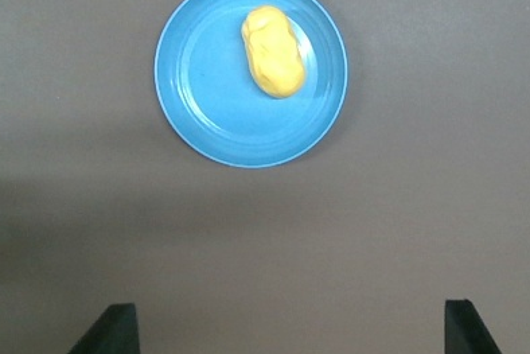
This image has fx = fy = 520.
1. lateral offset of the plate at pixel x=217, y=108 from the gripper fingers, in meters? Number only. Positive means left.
+0.100
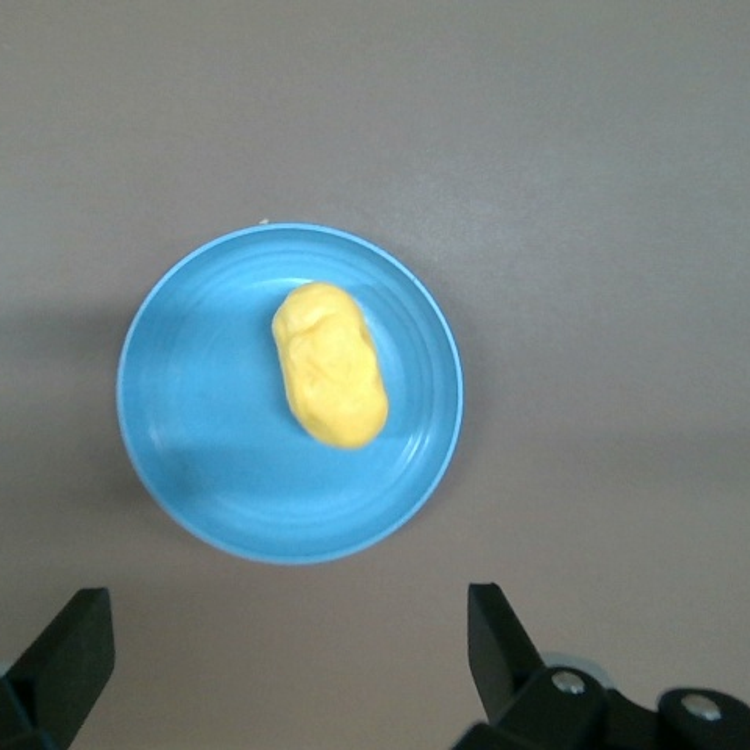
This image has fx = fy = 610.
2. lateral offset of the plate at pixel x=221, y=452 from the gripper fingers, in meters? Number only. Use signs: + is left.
+0.053
